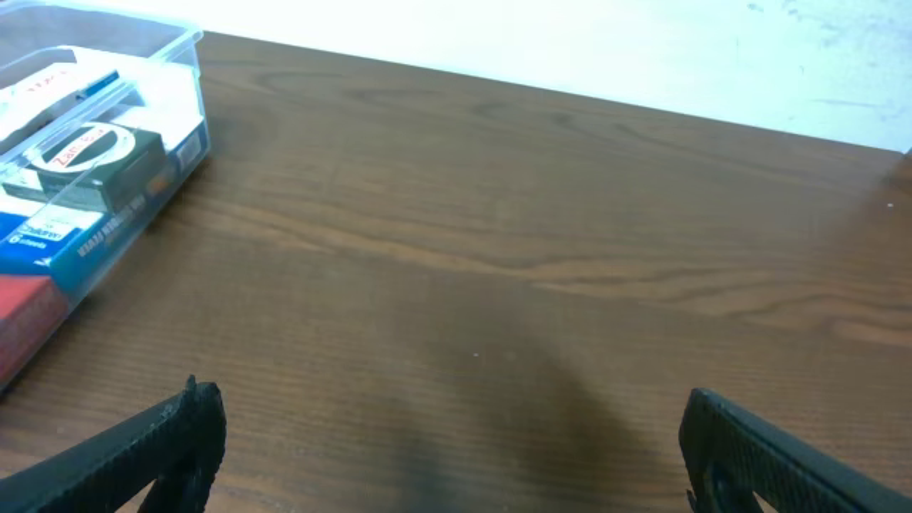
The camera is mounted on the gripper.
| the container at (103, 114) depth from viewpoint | 32.4 centimeters |
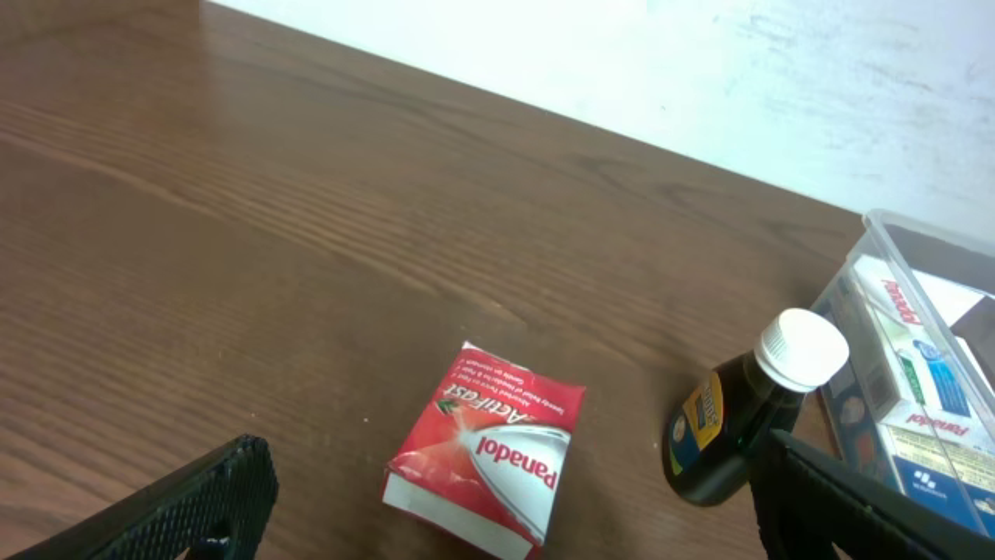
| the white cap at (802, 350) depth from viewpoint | 20.3 centimeters |
